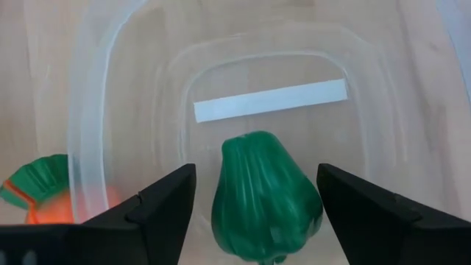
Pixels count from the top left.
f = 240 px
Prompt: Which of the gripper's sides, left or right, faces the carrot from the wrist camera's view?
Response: left

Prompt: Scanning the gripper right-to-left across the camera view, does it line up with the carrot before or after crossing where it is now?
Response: after

